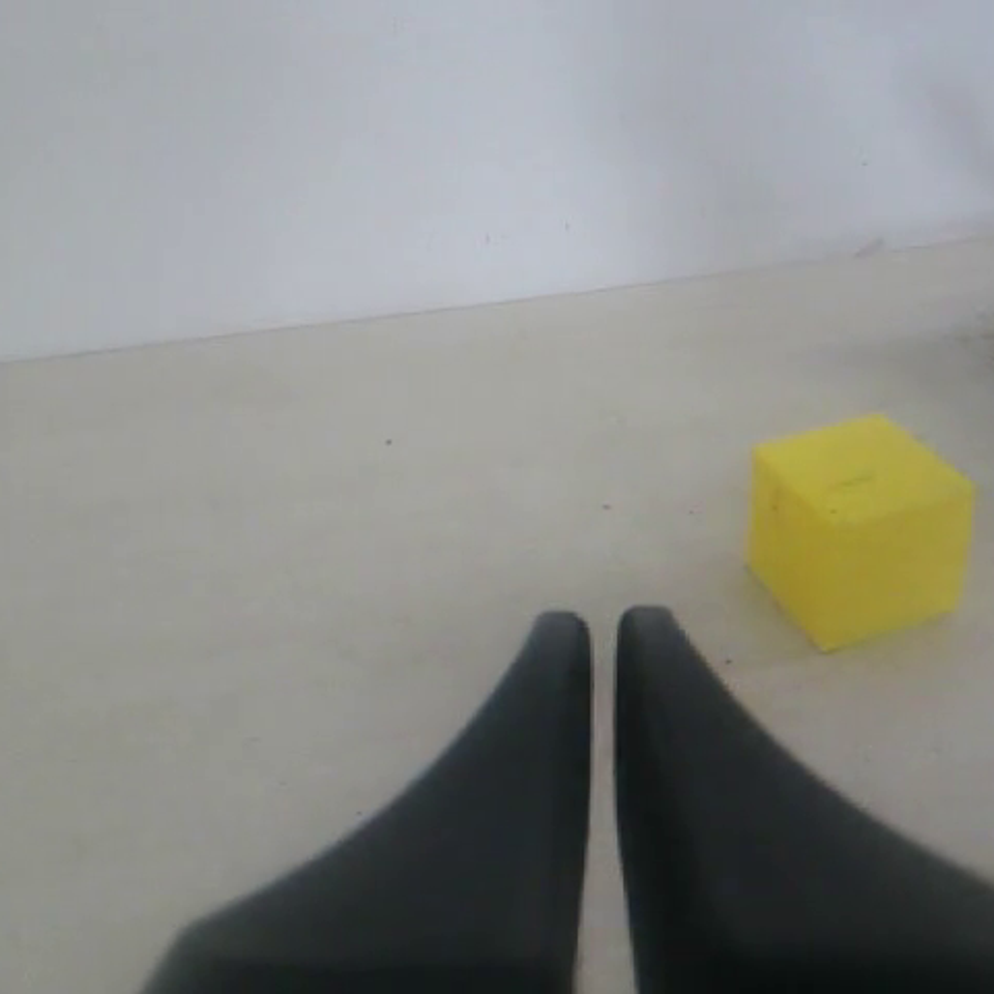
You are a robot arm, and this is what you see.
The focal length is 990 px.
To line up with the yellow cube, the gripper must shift right.
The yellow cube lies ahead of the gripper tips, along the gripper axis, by 9 inches.
